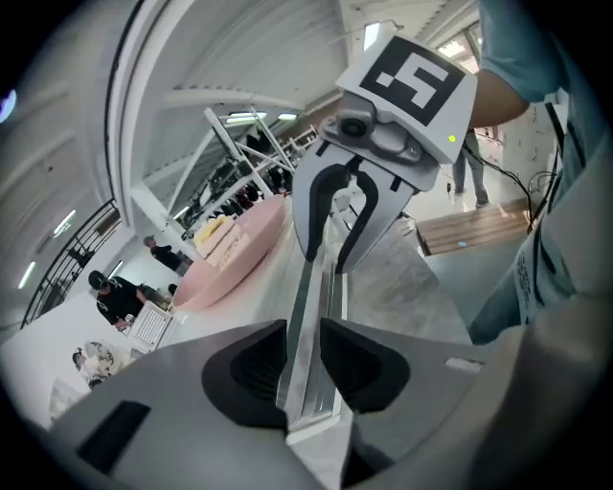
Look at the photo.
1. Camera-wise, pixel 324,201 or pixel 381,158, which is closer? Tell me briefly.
Pixel 381,158 is closest.
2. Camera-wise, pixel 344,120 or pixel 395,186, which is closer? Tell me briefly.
Pixel 344,120 is closest.
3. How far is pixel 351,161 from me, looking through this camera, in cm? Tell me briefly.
It's 10.8 centimetres away.
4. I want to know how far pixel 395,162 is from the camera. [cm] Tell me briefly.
9.3 centimetres or so.
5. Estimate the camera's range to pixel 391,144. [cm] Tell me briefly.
The camera is 8.3 centimetres from pixel 391,144.
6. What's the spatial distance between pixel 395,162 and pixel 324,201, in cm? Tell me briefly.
I get 7.2 centimetres.
